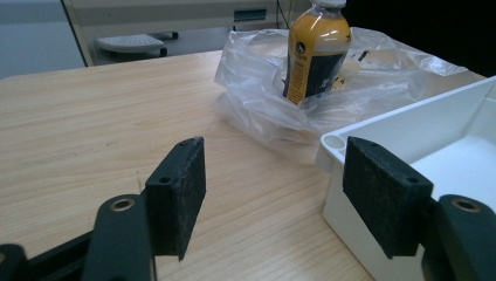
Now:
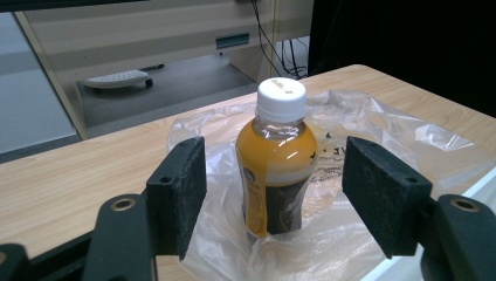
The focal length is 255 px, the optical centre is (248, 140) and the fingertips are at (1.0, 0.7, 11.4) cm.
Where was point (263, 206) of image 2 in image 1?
[305, 79]
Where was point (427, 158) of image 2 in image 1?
[429, 84]
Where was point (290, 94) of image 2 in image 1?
out of view
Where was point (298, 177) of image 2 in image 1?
[337, 50]
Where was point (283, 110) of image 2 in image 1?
out of view
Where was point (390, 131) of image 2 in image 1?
[399, 65]
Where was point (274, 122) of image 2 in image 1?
[325, 3]
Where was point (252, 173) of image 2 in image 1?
[303, 45]
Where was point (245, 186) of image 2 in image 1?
[291, 65]
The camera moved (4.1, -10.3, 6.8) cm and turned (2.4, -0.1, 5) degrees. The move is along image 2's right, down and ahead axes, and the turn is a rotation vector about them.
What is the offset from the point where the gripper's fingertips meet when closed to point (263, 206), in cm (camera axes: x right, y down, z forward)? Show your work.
In image 1: (305, 79)
Lens distortion: small
With the camera's turn undone = (305, 79) rotated by (-2.4, 0.1, -5) degrees = (300, 85)
Shift in y = 85 - 206 = -121 px
Pixels from centre = 85 - 140 = -55 px
Depth = (focal length · move down - pixels from centre · move ahead) / shift = (255 · (-10.3) - (-55) · 6.8) / (-121) = (-2626.5 - (-374)) / (-121) = -2252.5 / (-121) = 18.6 cm
Right of the camera = (x - centre x) · depth / focal length = (263 - 248) · 18.6 / 255 = 1.1 cm
Down from the camera = (y - centre y) · depth / focal length = (206 - 140) · 18.6 / 255 = 4.8 cm
Offset = (right, down, depth) - fingertips = (1.1, 4.8, 18.6) - (1.0, 0.7, 11.4) = (0.1, 4.1, 7.2) cm
Would the fingertips close on that exact spot? no
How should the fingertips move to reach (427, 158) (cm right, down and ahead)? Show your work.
In image 1: (429, 84)
Lens distortion: small
With the camera's turn undone = (429, 84) rotated by (-2.4, 0.1, -5) degrees = (423, 80)
Shift in y = 80 - 158 = -78 px
Pixels from centre = 80 - 140 = -60 px
Depth = (focal length · move down - pixels from centre · move ahead) / shift = (255 · (-10.3) - (-60) · 6.8) / (-78) = (-2626.5 - (-408)) / (-78) = -2218.5 / (-78) = 28.4 cm
Right of the camera ≈ 20.2 cm
Down from the camera ≈ 2.0 cm
Offset = (right, down, depth) - fingertips = (20.2, 2.0, 28.4) - (1.0, 0.7, 11.4) = (19.2, 1.3, 17.0) cm
Would the fingertips close on that exact spot? no
